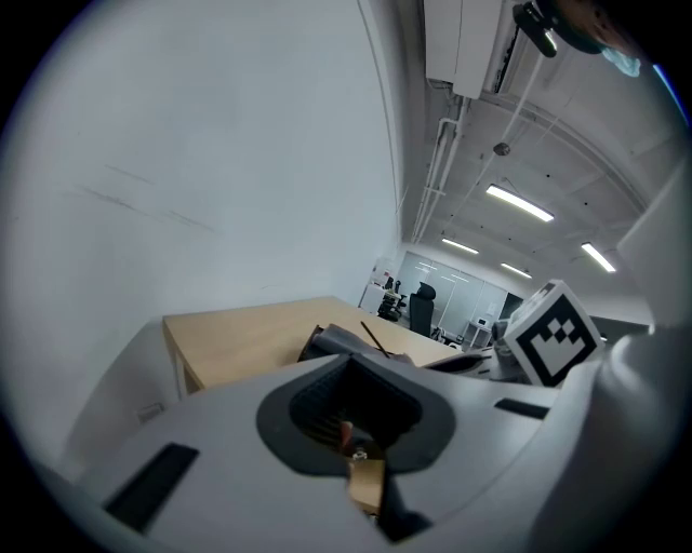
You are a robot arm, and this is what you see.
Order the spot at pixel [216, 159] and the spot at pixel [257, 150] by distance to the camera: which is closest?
The spot at pixel [216, 159].
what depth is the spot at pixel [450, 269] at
453 cm.
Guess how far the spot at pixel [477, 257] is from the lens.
432 cm.
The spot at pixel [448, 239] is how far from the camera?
448 cm.
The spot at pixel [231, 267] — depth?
40 cm.
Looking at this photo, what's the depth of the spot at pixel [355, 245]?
130 cm.
